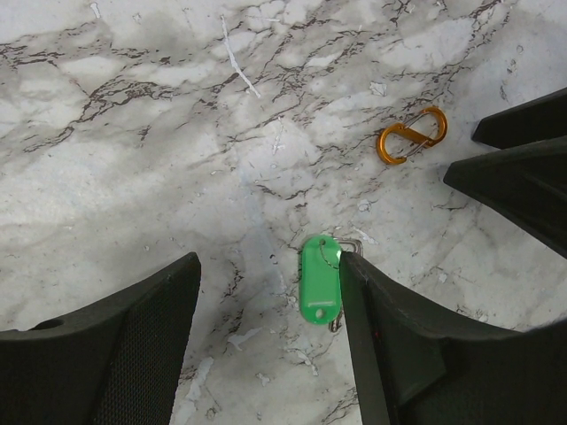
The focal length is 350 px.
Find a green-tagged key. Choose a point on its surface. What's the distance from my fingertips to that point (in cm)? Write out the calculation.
Where the fingertips would meet: at (269, 260), depth ≈ 14.9 cm
Green-tagged key: at (320, 291), depth ≈ 18.6 cm
Forward = object depth − fingertip depth = 18.6 − 14.9 = 3.7 cm
Right of the fingertips ≈ 2.5 cm
Down from the fingertips ≈ 2.1 cm
Straight-line distance = √(forward² + right² + down²) = √(3.7² + 2.5² + 2.1²) = 4.9 cm
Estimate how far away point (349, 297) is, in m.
0.128
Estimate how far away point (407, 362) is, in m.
0.070
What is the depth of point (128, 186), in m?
0.159
